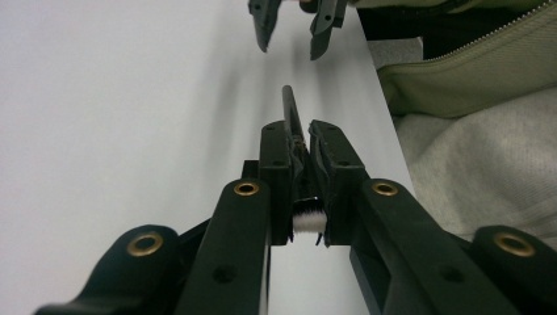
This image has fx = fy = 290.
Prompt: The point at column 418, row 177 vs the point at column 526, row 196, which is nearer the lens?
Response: the point at column 526, row 196

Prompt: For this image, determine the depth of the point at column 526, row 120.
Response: approximately 7.5 inches

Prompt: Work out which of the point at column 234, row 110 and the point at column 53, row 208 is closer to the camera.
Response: the point at column 53, row 208

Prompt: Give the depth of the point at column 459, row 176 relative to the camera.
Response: approximately 8.9 inches

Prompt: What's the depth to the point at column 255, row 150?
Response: approximately 9.2 inches

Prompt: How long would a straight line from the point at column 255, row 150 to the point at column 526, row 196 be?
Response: approximately 7.3 inches

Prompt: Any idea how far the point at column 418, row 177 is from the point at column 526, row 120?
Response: approximately 3.2 inches

